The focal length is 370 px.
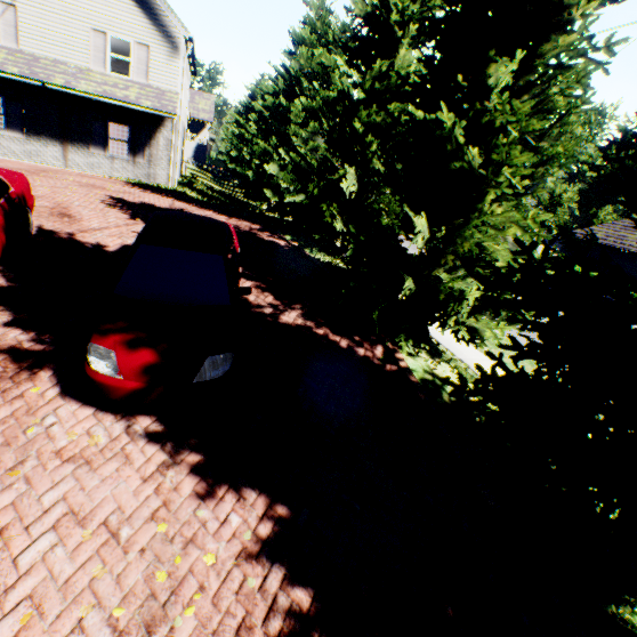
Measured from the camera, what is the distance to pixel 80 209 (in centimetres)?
957

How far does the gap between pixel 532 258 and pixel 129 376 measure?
17.8ft

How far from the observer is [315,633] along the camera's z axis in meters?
3.33

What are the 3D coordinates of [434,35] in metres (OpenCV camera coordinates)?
(2.27, -5.54, 7.02)

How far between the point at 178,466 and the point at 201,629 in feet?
5.26

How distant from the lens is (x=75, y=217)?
8992 millimetres

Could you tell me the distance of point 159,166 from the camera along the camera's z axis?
1842 cm

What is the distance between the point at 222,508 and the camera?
403cm

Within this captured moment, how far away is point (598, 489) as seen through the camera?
3957mm

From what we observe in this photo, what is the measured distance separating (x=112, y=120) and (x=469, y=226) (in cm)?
1826

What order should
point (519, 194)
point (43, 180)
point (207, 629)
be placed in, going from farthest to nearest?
point (43, 180) → point (519, 194) → point (207, 629)

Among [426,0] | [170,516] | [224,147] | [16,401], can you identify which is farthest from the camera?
[224,147]

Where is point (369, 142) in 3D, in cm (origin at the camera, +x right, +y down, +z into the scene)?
(160, -556, 1134)

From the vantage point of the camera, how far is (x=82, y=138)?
17.1 m

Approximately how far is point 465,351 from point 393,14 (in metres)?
9.67

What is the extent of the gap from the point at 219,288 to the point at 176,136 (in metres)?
16.3

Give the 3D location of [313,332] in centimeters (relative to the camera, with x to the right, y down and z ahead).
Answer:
(-10, 28, 749)

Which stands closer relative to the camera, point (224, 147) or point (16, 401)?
point (16, 401)

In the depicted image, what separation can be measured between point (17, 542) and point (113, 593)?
3.29 ft

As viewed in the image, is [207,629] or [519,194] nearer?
[207,629]

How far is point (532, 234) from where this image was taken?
6.96 meters

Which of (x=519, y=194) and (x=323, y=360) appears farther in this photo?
(x=519, y=194)

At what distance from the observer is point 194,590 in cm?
336
